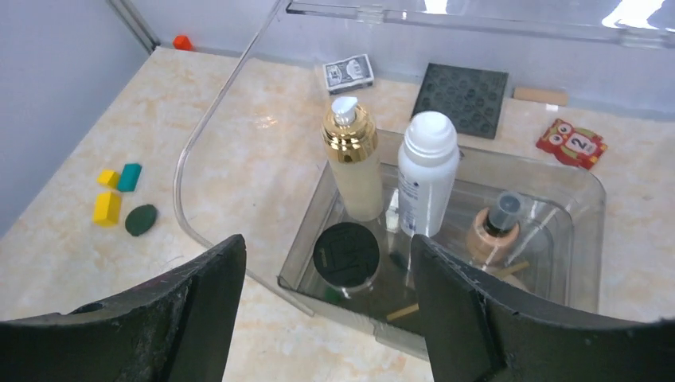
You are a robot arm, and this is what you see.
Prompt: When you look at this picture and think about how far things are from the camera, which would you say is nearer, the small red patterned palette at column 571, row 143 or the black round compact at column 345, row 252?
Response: That would be the black round compact.

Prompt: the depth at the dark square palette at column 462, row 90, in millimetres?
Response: Approximately 553 millimetres.

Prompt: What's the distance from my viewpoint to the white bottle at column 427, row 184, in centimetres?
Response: Roughly 24.8 centimetres from the viewpoint.

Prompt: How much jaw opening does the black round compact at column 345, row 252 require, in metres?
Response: 0.062 metres, roughly.

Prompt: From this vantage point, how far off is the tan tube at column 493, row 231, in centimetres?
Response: The depth is 27.8 centimetres.

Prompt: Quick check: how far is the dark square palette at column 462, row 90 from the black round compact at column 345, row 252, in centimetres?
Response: I'd say 37.4 centimetres.

